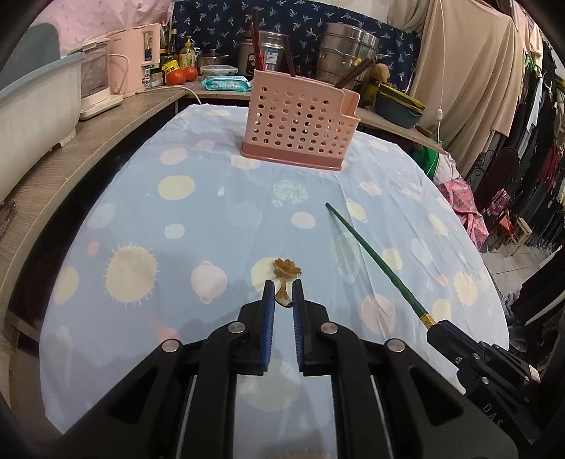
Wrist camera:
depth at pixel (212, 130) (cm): 39
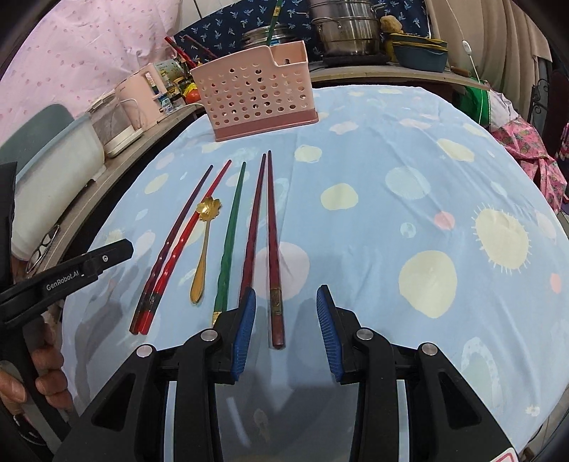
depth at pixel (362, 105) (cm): 34
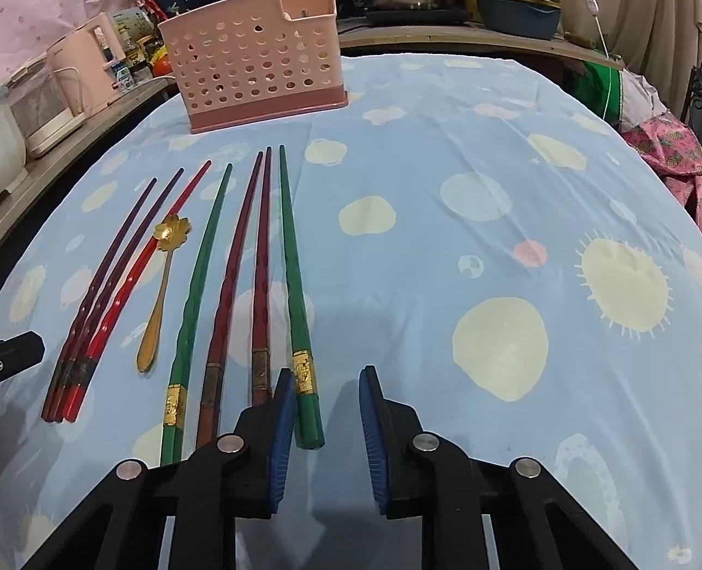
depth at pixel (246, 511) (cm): 6
